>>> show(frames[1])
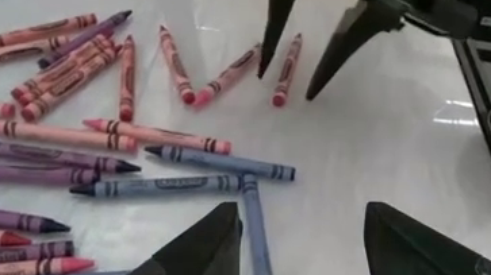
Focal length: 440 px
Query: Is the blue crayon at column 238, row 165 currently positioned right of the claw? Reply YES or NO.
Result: NO
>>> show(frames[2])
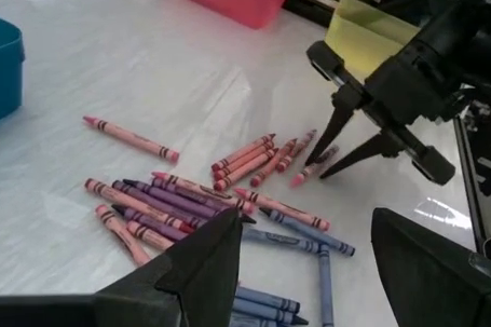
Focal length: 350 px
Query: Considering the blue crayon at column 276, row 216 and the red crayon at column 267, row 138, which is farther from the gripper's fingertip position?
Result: red crayon
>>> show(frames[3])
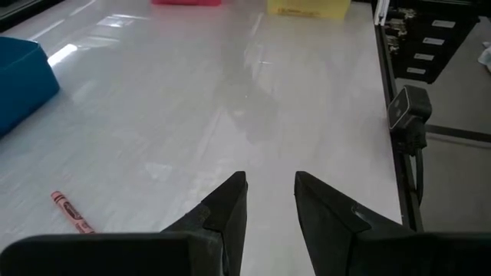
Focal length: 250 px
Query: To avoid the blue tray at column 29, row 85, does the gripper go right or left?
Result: right
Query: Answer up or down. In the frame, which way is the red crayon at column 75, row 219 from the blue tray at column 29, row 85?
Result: down
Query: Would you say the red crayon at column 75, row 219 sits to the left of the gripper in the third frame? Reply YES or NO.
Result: YES
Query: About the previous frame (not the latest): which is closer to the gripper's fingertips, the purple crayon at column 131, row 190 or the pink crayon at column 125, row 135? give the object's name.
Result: purple crayon
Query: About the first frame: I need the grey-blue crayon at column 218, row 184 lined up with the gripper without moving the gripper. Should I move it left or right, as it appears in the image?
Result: right
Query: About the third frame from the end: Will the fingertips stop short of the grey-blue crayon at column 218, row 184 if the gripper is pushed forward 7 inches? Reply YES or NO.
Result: NO
